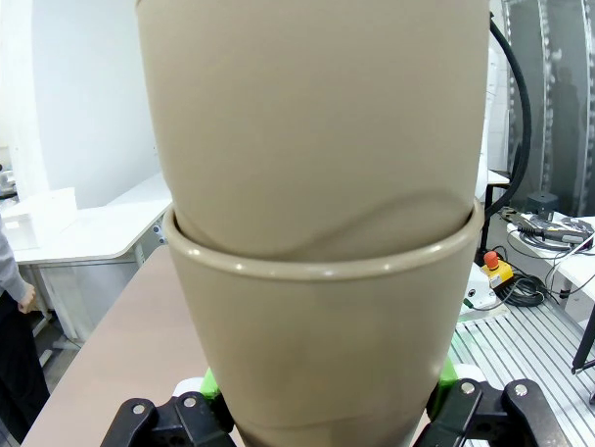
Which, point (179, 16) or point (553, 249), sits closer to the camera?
point (179, 16)

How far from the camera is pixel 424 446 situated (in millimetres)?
73

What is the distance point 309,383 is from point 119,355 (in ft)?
1.93

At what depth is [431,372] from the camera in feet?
0.28

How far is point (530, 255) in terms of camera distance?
896mm

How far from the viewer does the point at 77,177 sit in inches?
73.14

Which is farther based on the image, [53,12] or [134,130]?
[134,130]

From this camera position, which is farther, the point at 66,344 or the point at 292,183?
the point at 66,344

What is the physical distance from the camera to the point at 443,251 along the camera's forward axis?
0.07 metres

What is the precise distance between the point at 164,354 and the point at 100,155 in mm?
2069

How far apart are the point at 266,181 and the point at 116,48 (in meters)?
3.02

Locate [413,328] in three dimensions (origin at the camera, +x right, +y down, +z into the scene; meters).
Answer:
(0.025, 0.022, 0.071)

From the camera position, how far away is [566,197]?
277.5 centimetres

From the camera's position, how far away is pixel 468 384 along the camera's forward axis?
90mm

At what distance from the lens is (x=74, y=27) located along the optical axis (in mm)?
1680

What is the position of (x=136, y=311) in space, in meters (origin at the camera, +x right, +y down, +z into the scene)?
(-0.334, 0.180, 0.670)

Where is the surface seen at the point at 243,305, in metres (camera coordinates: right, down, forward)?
(-0.011, 0.016, 0.069)

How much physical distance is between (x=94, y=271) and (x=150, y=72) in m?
2.26

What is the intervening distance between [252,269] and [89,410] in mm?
528

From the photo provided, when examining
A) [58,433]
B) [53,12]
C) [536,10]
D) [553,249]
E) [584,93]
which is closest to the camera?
[58,433]

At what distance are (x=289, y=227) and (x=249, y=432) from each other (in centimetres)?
6.9

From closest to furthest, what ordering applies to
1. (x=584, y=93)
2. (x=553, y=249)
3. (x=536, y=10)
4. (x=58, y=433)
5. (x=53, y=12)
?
1. (x=58, y=433)
2. (x=553, y=249)
3. (x=53, y=12)
4. (x=584, y=93)
5. (x=536, y=10)

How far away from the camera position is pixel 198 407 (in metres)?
0.09
